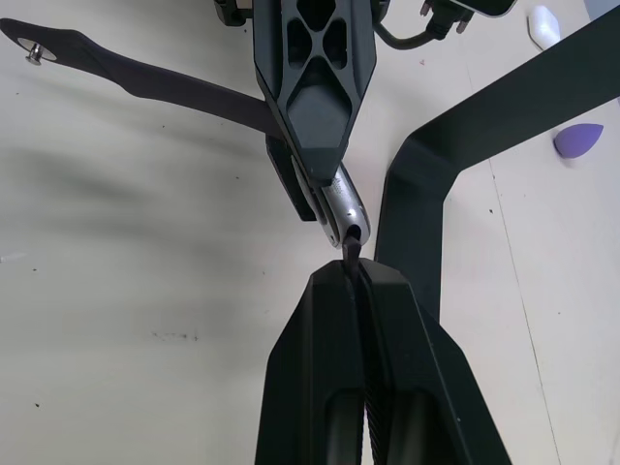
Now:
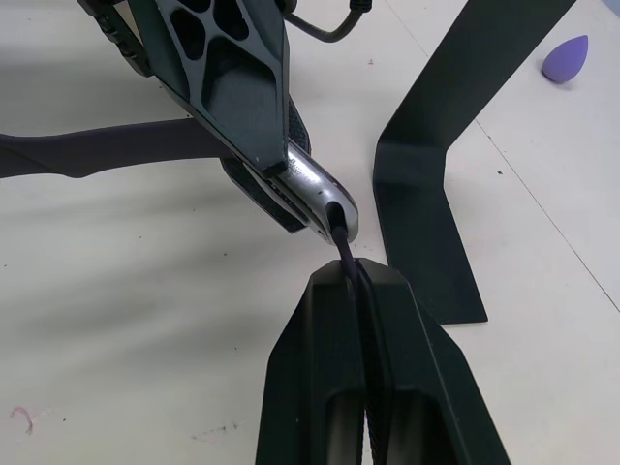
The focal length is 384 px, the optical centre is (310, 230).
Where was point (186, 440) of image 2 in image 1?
[147, 333]
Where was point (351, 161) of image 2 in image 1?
[375, 143]
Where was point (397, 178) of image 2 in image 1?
[410, 177]
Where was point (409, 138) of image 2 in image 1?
[435, 145]
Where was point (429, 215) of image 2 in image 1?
[424, 222]
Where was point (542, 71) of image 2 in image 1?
[553, 142]
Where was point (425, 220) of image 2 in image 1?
[420, 224]
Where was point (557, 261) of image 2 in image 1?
[507, 305]
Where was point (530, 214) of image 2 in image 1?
[501, 257]
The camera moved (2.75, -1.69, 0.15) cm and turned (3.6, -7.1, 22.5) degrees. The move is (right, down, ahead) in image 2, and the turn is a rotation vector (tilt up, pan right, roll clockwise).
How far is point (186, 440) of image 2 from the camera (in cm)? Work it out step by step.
Match in image 1: (147, 333)
Lens distortion: small
Corrected for the turn = (147, 333) rotated by (-3.6, 7.1, -22.5) degrees = (251, 400)
Parallax in x = 251 - 186 = 65 px
Pixels from centre = 251 - 310 = -59 px
Depth = (focal length · move right - pixels from centre · move ahead) / parallax = (384 · 2.75 - (-59) · 0.15) / 65 = (1056 - (-8.85)) / 65 = 1064.85 / 65 = 16.4 cm
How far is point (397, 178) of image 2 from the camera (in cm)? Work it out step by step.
Match in image 1: (410, 177)
Lens distortion: small
Corrected for the turn = (410, 177) rotated by (-3.6, 7.1, -22.5) degrees = (436, 155)
Parallax in x = 436 - 397 = 39 px
Pixels from centre = 436 - 310 = 126 px
Depth = (focal length · move right - pixels from centre · move ahead) / parallax = (384 · 2.75 - 126 · 0.15) / 39 = (1056 - 18.9) / 39 = 1037.1 / 39 = 26.6 cm
